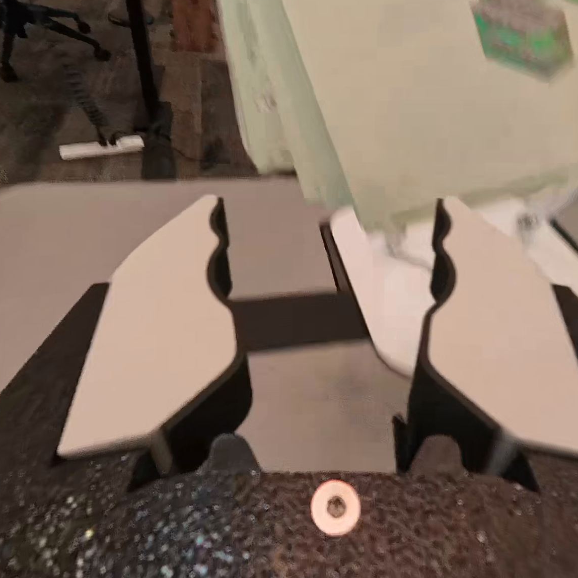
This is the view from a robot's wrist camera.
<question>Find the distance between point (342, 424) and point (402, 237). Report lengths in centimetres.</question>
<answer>about 17.0 cm</answer>
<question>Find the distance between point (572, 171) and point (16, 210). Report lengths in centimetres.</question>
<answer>about 39.0 cm</answer>
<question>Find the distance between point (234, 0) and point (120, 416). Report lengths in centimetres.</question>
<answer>about 17.1 cm</answer>
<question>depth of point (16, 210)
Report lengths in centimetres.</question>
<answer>about 35.0 cm</answer>
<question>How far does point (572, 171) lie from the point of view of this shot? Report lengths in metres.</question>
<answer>about 0.140 m</answer>
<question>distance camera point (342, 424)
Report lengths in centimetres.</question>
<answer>about 25.9 cm</answer>
